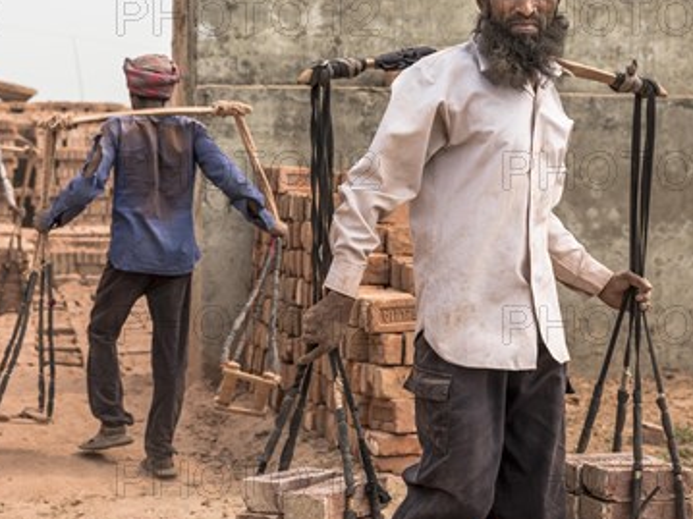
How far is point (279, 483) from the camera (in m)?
3.992
